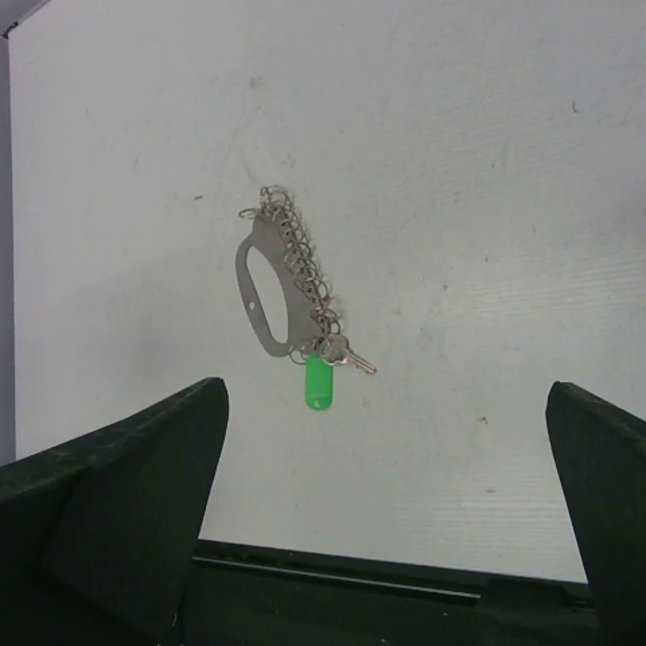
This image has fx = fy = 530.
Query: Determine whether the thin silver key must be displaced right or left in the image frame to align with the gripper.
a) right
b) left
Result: a)
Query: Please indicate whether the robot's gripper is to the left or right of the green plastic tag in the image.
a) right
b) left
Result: a)
